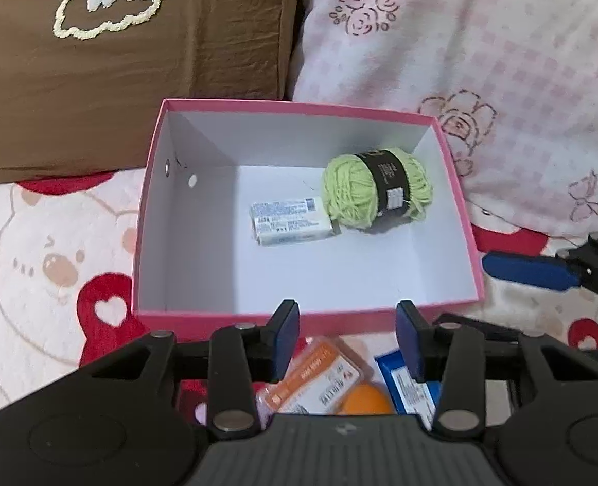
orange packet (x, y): <323, 378>
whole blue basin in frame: 0
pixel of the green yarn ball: <370, 191>
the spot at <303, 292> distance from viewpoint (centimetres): 39
